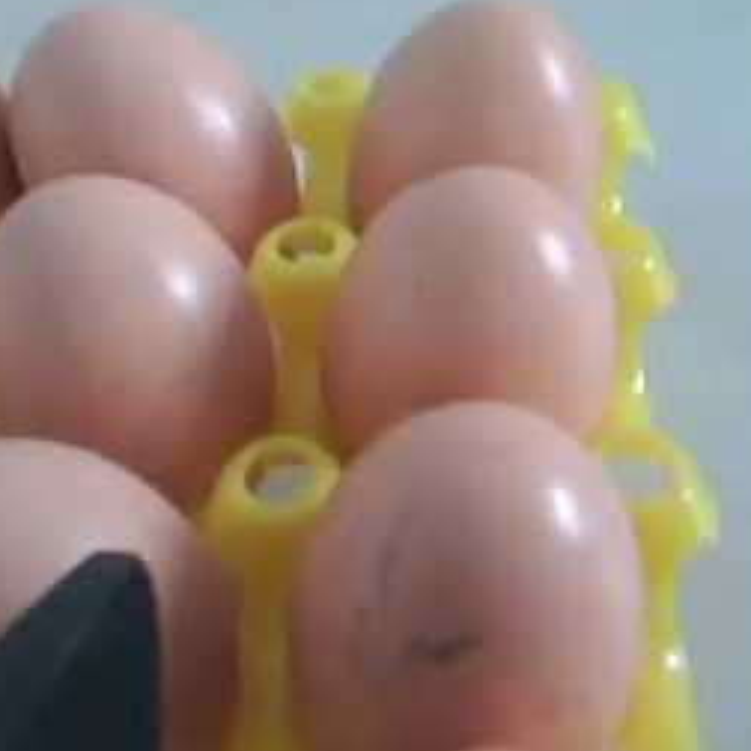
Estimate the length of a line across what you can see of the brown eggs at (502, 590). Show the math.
Real span ≈ 4.2 cm
Opposite edges: (294, 616), (643, 573)
Apparent span = √((643 - 294)² + (616 - 573)²) = 352 px
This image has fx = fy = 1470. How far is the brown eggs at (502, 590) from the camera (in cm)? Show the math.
Distance from the camera = focal length · real span / apparent span = 1470 · 4.2 / 352 = 17.5 cm
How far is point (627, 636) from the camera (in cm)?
17.3
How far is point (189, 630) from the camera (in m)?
0.177
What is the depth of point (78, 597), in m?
0.105
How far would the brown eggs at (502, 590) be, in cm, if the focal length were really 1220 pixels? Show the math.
Distance from the camera = focal length · real span / apparent span = 1220 · 4.2 / 352 = 14.6 cm
